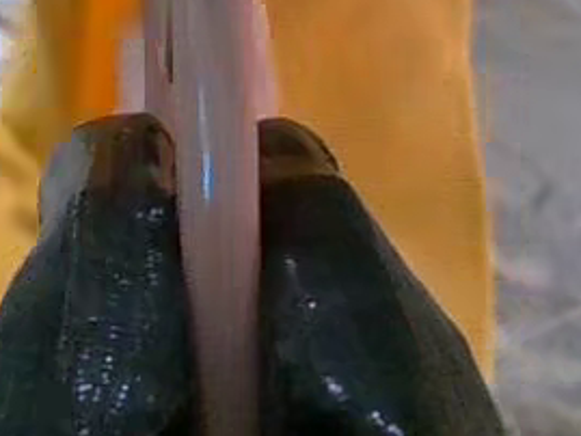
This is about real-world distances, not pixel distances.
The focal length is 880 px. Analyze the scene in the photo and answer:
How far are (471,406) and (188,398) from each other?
0.019 m

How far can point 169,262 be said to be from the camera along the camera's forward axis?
0.065m

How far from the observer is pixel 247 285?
2.59 inches

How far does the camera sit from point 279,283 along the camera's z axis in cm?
6.5

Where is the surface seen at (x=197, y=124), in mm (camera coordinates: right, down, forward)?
(-7, -7, 68)

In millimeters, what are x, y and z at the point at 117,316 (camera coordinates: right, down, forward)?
(-12, 7, 59)

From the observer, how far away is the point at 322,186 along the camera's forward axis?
74 millimetres

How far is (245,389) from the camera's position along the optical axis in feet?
0.210

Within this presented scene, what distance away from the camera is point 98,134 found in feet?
0.250

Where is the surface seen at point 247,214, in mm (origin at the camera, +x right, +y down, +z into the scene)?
(-3, 0, 67)

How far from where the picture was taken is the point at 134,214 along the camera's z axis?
2.62 inches

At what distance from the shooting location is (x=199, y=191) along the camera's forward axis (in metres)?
0.067

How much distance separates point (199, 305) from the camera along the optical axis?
0.064 m
